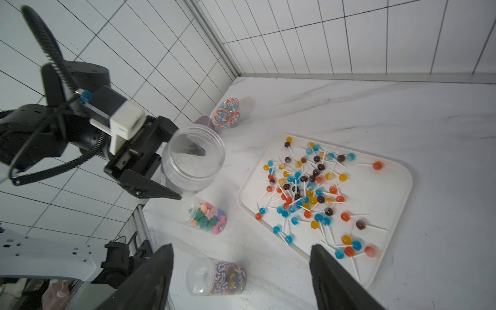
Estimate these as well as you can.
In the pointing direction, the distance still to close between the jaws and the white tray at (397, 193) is 173 millimeters.
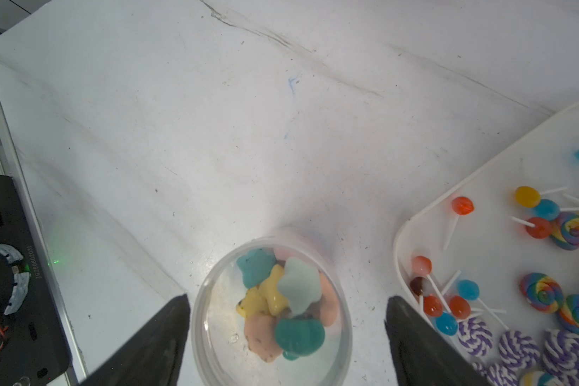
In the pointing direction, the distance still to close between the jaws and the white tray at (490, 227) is 95 millimeters.
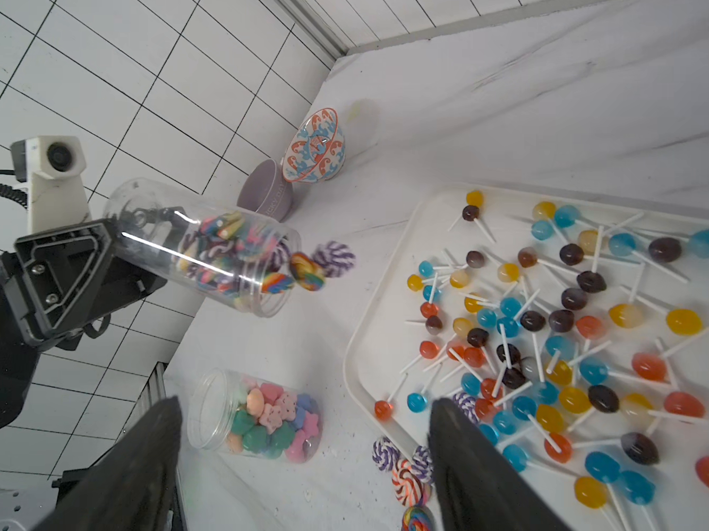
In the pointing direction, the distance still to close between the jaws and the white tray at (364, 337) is 218 millimeters.
